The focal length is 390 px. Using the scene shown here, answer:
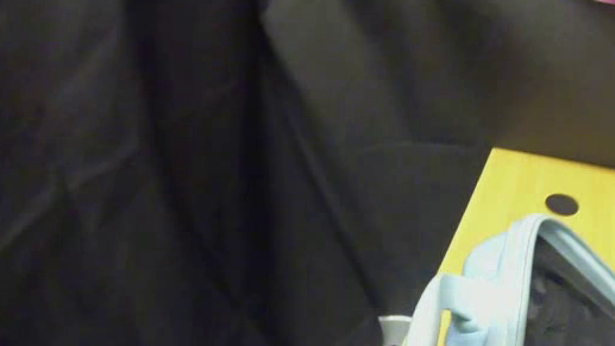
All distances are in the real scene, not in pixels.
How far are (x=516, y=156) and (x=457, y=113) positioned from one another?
0.142 metres

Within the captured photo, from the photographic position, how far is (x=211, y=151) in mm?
550

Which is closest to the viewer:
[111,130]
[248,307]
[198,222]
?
[111,130]

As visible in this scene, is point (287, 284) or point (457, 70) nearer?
point (457, 70)

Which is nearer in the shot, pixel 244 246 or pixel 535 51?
pixel 535 51

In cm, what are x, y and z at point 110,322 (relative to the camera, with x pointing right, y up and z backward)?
(-27.1, -20.3, -41.0)

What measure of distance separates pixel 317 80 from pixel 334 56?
0.058 meters

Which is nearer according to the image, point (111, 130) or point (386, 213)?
point (111, 130)

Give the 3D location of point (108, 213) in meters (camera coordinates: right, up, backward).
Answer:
(-0.243, -0.048, -0.412)

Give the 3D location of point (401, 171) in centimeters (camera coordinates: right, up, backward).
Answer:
(18.5, 0.3, -73.7)

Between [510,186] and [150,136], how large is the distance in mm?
538

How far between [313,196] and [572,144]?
0.511m

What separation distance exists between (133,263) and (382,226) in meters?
0.561

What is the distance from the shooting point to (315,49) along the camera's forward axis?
62.8 cm

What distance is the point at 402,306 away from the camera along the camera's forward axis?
0.975 metres

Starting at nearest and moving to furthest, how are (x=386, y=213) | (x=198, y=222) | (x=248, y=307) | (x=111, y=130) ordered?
(x=111, y=130) → (x=198, y=222) → (x=248, y=307) → (x=386, y=213)

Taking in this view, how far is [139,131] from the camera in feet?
1.435

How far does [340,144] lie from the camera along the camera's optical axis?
73.4 cm

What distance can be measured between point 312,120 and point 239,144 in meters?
0.170

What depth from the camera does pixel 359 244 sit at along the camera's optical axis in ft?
2.871

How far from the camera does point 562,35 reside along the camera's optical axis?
425 mm

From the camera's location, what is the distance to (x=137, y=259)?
0.448 m

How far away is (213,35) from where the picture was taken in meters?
0.504
